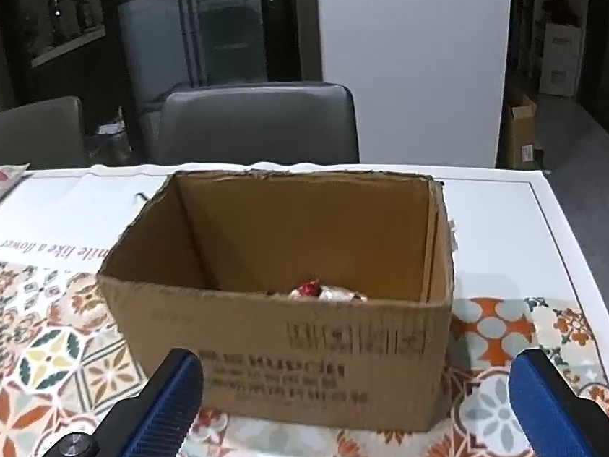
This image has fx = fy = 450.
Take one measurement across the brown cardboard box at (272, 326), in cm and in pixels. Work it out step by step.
Physical size ≈ 19.9 cm
Edges: (267, 417), (282, 173)
Size in the image = sqrt((282 - 267)^2 + (417 - 173)^2) = 244 px
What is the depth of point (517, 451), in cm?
30.4
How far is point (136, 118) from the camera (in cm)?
162.6
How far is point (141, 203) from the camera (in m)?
0.64
